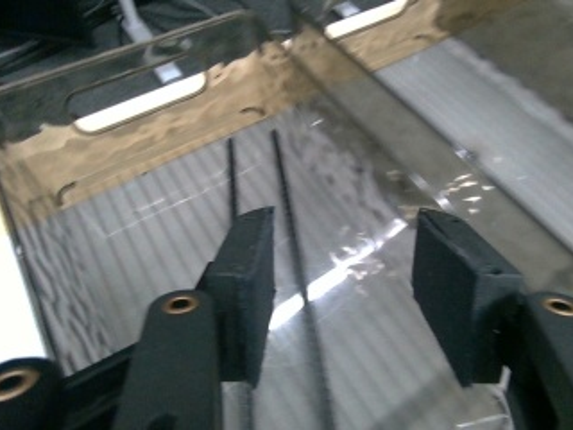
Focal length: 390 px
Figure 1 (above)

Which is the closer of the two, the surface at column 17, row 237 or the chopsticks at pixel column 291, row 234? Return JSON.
{"answer": "surface at column 17, row 237"}
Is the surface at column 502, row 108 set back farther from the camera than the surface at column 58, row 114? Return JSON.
{"answer": true}
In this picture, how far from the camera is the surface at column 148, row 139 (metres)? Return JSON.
{"answer_m": 0.26}
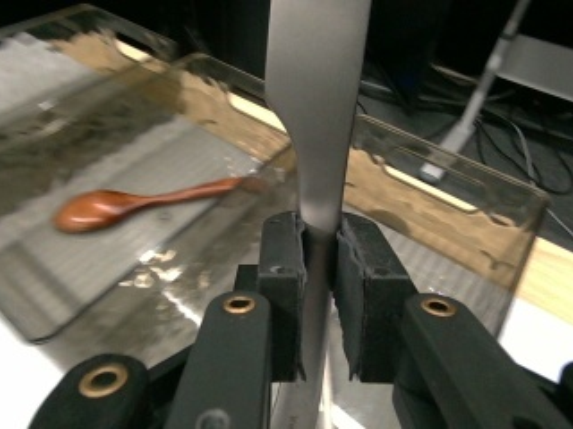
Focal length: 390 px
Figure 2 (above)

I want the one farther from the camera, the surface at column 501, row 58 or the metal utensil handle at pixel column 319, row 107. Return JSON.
{"answer": "surface at column 501, row 58"}
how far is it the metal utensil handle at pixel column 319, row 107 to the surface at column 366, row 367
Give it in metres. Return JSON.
{"answer_m": 0.06}
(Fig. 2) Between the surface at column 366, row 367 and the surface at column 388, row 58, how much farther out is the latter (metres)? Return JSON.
{"answer_m": 1.43}
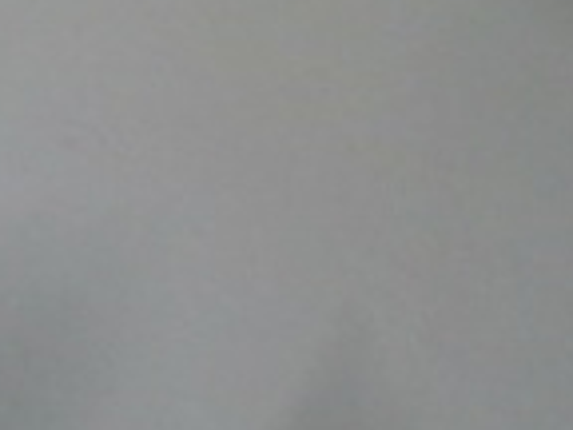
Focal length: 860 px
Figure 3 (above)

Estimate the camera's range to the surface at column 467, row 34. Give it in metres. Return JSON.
{"answer_m": 0.27}
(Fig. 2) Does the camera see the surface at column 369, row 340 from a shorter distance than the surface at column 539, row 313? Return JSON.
{"answer": true}
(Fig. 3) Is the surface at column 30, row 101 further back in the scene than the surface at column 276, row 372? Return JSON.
{"answer": true}
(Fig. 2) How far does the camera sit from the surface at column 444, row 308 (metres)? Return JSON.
{"answer_m": 0.07}
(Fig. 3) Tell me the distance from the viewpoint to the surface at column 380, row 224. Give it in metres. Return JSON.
{"answer_m": 0.20}
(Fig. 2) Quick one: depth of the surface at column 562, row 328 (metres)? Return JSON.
{"answer_m": 0.28}
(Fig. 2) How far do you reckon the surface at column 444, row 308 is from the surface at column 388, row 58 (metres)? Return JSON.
{"answer_m": 1.60}
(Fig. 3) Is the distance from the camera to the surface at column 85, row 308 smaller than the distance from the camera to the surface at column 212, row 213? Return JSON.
{"answer": true}
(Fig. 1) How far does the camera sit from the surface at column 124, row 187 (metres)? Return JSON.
{"answer_m": 0.26}
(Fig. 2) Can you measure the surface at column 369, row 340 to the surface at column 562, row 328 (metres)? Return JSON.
{"answer_m": 0.27}
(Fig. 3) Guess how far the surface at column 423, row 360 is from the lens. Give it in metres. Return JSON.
{"answer_m": 0.18}
